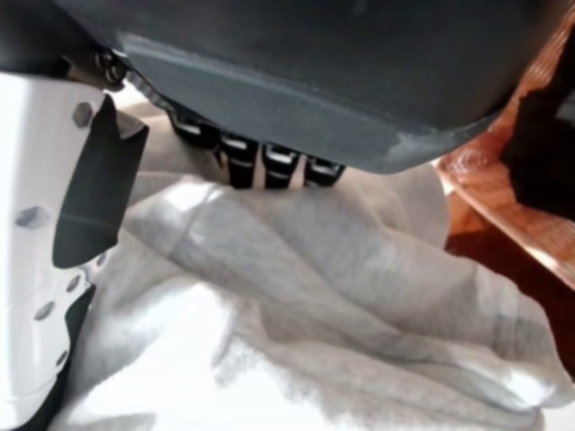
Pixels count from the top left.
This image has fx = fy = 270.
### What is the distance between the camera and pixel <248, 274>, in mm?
99 mm

